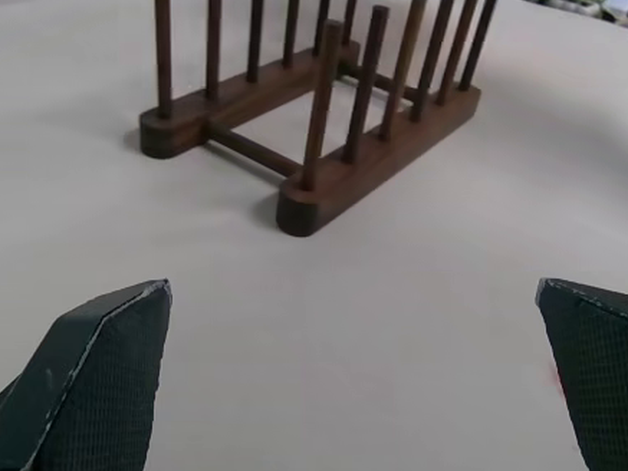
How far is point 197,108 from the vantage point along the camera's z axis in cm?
31.8

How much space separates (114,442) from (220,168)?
237mm

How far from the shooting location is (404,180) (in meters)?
0.317

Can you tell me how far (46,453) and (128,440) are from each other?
21mm

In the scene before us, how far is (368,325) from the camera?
0.223 meters

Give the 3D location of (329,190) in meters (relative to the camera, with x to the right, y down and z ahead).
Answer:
(0.007, -0.021, 0.267)

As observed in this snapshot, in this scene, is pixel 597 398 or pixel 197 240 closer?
pixel 597 398

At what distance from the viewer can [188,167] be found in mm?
298

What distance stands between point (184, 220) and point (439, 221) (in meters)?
0.126

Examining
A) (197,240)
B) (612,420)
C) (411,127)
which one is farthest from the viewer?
(411,127)

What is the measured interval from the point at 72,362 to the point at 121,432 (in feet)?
0.049

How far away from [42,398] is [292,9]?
33.7 centimetres

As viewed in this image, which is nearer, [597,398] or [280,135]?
[597,398]

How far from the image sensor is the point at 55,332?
0.242ft

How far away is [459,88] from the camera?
38.9cm

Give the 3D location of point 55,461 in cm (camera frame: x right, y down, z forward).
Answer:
(-2.8, 2.4, 5.9)

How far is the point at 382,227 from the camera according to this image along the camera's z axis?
279mm

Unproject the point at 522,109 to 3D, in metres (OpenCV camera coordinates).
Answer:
(0.151, -0.091, 0.416)

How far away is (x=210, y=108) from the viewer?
32.1cm

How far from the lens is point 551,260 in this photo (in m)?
0.275

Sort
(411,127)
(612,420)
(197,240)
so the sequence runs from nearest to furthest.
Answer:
(612,420)
(197,240)
(411,127)

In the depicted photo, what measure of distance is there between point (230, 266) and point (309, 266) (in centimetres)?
3.4

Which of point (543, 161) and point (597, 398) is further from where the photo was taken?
point (543, 161)
